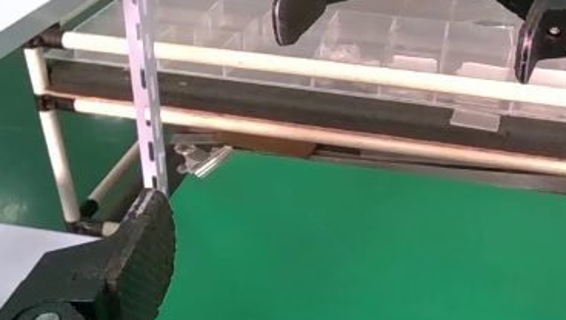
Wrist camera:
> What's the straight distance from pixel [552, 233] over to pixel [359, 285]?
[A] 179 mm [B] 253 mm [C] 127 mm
[B]
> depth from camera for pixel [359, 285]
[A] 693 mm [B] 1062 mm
[A]
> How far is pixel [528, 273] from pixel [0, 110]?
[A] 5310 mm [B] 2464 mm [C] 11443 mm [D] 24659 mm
[B]
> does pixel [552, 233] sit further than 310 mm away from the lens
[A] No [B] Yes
[B]
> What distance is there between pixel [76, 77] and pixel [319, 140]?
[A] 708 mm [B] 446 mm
[B]
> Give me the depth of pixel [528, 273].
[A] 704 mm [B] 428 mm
[A]
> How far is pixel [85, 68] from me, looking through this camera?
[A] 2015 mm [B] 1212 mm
[B]
